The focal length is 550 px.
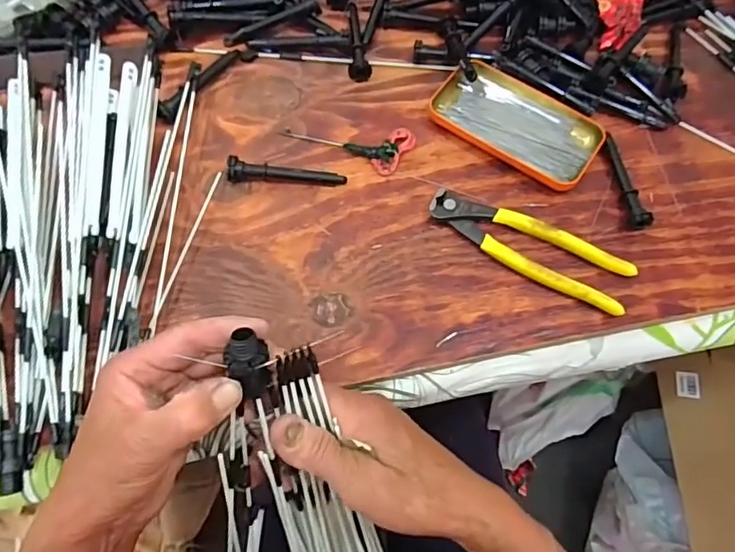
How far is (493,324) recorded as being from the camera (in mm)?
407

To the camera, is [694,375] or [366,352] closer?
[366,352]

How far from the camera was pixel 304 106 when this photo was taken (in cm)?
49.0

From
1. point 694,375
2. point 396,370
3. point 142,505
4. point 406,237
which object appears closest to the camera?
point 142,505

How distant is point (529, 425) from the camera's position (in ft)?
3.008

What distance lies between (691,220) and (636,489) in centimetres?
60.8

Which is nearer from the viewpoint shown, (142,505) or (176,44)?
(142,505)

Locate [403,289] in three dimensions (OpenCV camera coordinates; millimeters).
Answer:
(28, 10, 419)

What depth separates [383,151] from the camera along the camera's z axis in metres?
0.461

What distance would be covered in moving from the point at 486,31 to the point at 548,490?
0.883 m

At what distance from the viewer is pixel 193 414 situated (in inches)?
10.97

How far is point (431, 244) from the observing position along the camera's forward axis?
435 millimetres

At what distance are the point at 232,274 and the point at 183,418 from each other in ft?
0.540

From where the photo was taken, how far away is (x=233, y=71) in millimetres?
505

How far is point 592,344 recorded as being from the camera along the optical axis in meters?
0.419

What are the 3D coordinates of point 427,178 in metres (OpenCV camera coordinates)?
(0.051, -0.084, 0.461)

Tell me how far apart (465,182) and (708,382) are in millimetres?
605

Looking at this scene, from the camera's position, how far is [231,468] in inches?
12.85

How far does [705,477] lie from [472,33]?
691 millimetres

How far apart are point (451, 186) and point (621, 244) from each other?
5.83 inches

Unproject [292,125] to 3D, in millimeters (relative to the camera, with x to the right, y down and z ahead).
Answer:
(-66, -133, 483)

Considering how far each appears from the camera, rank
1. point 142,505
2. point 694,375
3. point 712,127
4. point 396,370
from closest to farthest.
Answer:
point 142,505
point 396,370
point 712,127
point 694,375

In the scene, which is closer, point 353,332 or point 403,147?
point 353,332
